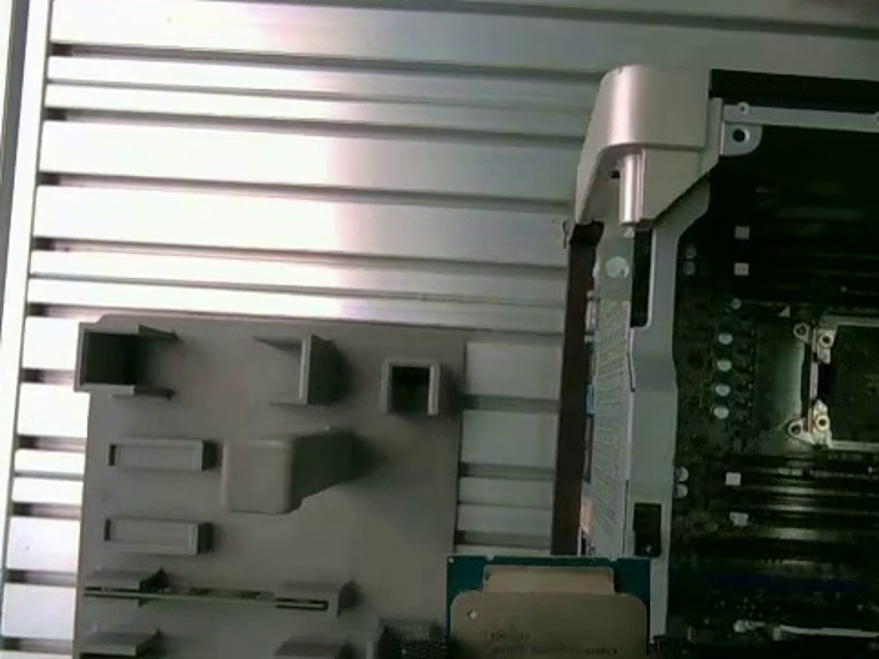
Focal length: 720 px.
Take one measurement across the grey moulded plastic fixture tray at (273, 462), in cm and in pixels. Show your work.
Physical span ≈ 21.6 cm
Edges: (86, 489), (454, 510)
Span in the image = √((454 - 86)² + (510 - 489)²) = 369 px
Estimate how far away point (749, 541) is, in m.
0.401
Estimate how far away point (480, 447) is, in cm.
42.6
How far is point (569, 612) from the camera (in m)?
0.153
